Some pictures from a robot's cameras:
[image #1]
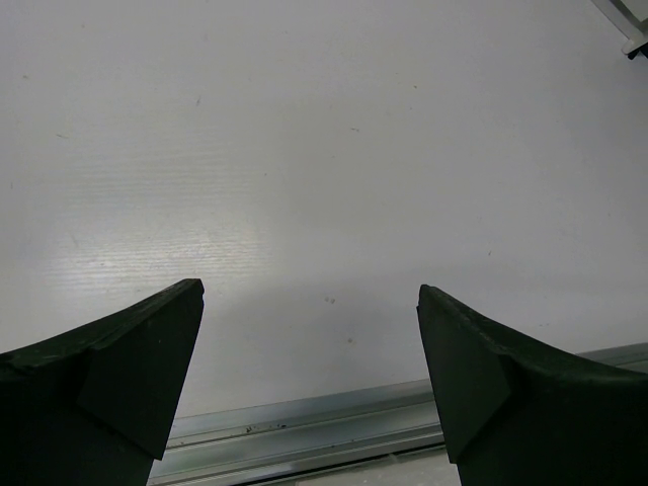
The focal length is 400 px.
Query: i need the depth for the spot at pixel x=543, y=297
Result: 394 millimeters
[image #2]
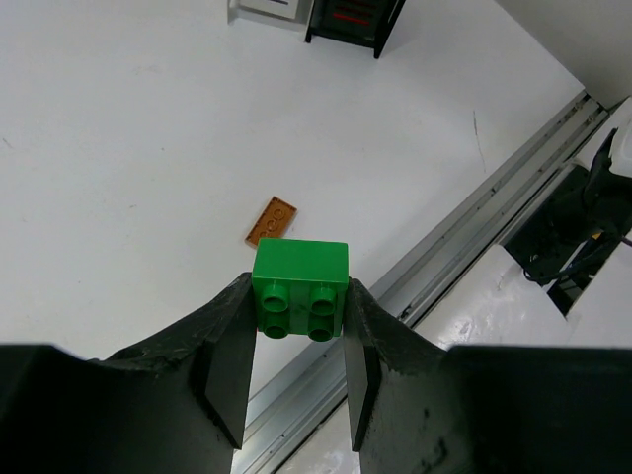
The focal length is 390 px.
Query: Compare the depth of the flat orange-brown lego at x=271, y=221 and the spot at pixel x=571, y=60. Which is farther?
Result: the spot at pixel x=571, y=60
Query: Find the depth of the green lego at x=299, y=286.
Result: 128 millimeters
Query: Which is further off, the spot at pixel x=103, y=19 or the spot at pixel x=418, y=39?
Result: the spot at pixel x=418, y=39
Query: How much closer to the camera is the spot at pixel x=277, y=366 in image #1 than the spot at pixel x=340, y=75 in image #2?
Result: 189 millimeters
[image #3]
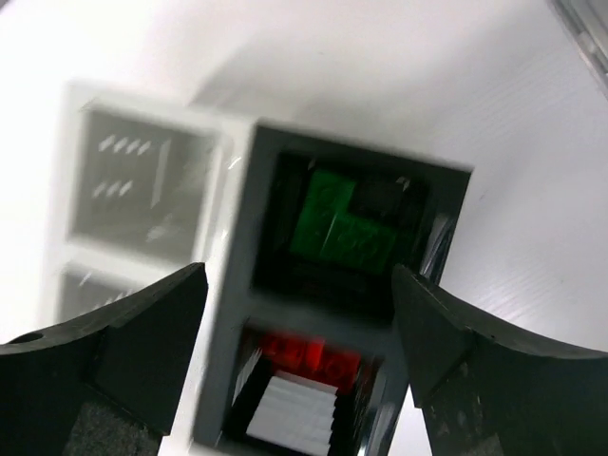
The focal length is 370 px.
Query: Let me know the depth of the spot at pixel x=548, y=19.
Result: 275 millimeters
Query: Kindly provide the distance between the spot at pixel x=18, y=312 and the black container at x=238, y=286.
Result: 319 millimeters
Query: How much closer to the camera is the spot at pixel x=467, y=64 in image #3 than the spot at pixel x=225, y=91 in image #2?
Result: 205 millimeters
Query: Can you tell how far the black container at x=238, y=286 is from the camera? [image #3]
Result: 197 millimeters
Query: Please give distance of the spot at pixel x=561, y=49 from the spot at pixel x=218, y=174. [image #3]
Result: 270 millimeters
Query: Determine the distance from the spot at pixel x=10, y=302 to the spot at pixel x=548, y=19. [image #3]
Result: 544 millimeters
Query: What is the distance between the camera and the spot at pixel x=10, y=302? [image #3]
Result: 374 millimeters
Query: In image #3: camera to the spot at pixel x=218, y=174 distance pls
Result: 191 millimeters
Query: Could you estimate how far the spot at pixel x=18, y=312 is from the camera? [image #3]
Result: 374 millimeters
